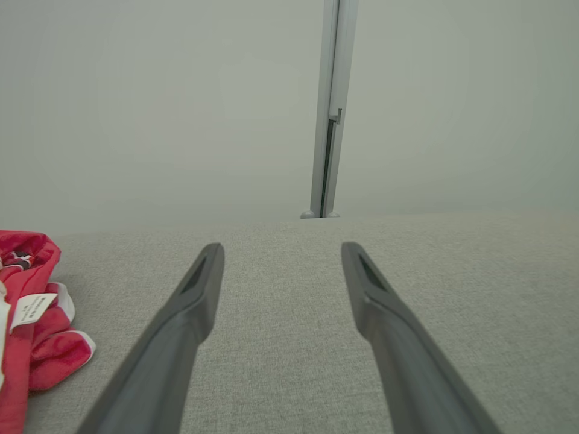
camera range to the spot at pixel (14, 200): 66 cm
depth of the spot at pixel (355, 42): 63 cm
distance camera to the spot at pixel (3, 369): 16 cm
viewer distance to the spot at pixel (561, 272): 34 cm
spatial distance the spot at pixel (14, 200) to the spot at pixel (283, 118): 65 cm
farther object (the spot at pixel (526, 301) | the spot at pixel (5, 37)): the spot at pixel (5, 37)
